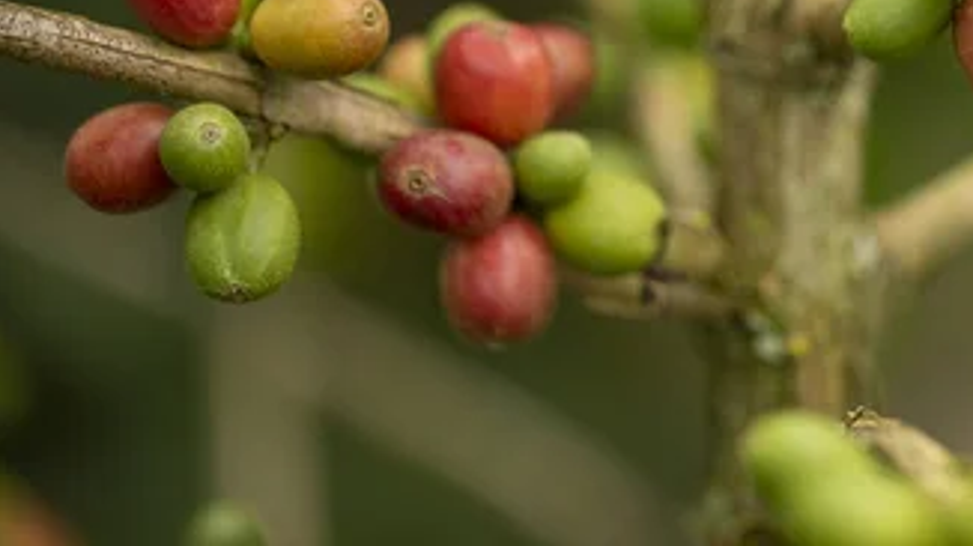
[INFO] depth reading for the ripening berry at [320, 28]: 35 centimeters
